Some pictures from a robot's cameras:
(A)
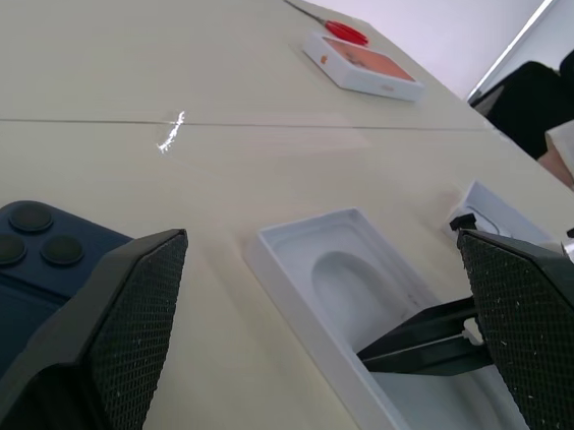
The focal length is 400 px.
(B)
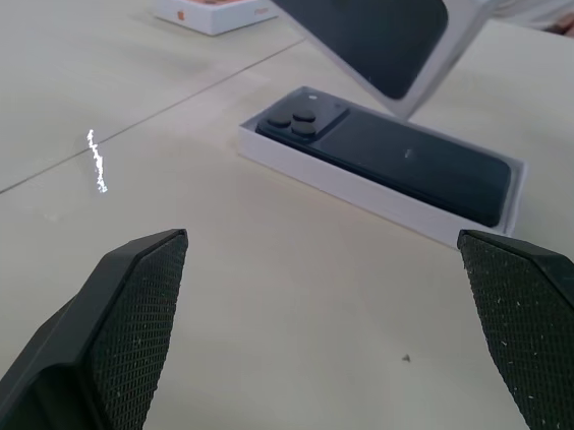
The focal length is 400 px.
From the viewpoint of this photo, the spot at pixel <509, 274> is 8.1 cm away.
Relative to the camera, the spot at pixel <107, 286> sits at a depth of 6.7 cm.
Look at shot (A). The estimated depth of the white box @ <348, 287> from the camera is 24.4 cm.
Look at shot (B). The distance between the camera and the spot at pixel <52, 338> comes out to 5.8 cm.
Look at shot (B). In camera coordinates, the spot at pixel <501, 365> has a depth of 8.3 cm.
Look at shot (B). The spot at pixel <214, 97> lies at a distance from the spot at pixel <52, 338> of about 30.3 cm.
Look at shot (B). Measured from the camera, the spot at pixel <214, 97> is 33.6 cm away.
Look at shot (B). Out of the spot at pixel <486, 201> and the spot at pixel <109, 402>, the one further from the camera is the spot at pixel <486, 201>.
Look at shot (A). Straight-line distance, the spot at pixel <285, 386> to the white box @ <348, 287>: 8.1 cm.
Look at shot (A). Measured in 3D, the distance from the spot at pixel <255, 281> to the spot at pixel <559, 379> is 16.2 cm.
